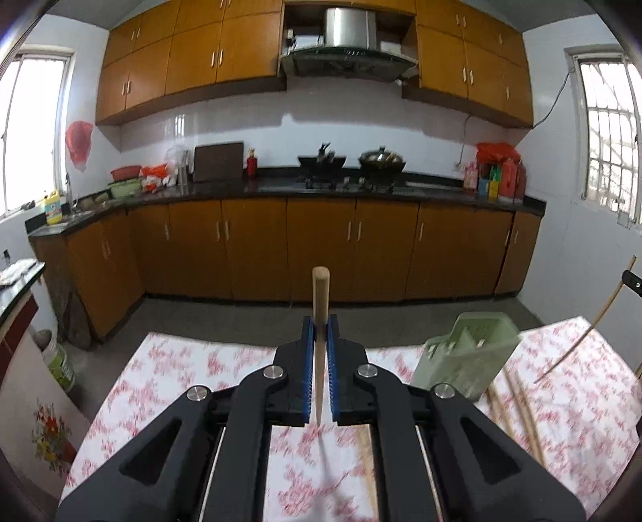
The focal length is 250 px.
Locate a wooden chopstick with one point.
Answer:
(320, 305)

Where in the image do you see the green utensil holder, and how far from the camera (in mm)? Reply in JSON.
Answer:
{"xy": [468, 355], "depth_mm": 230}

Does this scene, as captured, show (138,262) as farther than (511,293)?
No

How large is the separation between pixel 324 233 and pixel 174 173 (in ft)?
4.319

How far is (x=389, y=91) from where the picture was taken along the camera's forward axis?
150.4cm

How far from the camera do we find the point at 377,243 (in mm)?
1397

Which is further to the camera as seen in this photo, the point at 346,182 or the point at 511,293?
the point at 511,293

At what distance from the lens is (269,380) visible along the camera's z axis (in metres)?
0.072

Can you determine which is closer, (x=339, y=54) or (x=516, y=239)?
(x=339, y=54)

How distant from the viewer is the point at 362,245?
1.403m

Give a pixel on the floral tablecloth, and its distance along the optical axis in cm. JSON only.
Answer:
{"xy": [193, 374], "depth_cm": 34.1}

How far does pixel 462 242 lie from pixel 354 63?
133.6 centimetres

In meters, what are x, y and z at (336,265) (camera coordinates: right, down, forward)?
(0.092, 0.027, 1.453)

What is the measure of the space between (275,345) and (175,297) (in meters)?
0.868

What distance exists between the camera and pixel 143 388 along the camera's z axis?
285 mm

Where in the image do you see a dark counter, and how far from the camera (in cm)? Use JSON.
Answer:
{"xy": [361, 191], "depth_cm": 129.9}

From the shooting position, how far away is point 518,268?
1.485m

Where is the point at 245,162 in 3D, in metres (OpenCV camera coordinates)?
(-0.557, -0.733, 1.693)

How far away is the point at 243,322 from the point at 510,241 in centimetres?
188.8

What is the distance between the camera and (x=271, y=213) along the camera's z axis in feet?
4.303

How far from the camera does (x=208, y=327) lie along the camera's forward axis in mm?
1348
